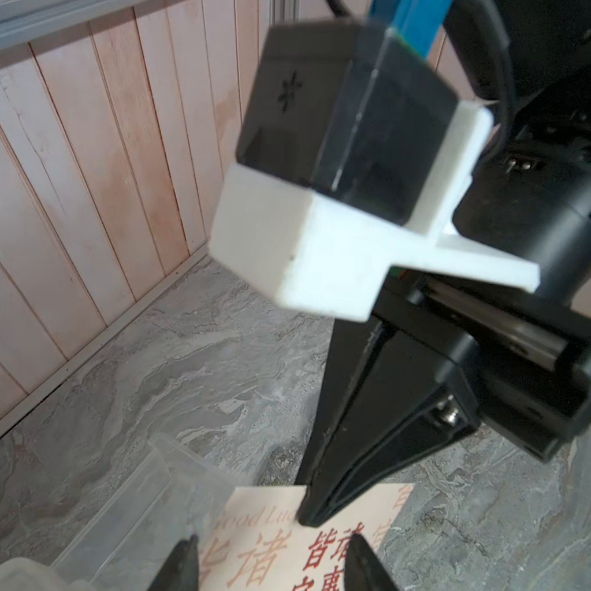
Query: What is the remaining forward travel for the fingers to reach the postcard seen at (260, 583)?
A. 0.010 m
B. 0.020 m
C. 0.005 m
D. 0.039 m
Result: B
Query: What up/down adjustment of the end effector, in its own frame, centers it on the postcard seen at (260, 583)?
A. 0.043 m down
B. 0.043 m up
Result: A
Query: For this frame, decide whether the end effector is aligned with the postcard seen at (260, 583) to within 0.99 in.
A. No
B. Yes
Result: A
